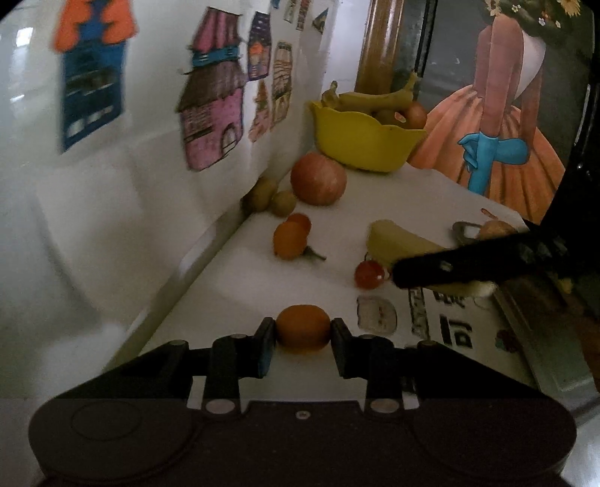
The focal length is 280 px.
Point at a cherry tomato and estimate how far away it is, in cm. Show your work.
Location: (369, 274)
Edges: (358, 265), (378, 286)
Size in the image = √((378 − 358)² + (286 − 265)²) = 29 px
True size ≈ 2.3 cm
Depth = focal length × true size / size in the image = 280 × 2.3 / 29 = 22.2 cm
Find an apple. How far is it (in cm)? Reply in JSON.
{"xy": [318, 179], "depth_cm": 29.8}
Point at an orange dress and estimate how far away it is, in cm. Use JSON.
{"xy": [513, 181], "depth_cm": 69.9}
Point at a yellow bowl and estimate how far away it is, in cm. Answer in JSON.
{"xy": [359, 142], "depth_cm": 40.3}
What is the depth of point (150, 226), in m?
0.124
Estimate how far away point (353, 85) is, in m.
0.511
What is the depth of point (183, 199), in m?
0.154
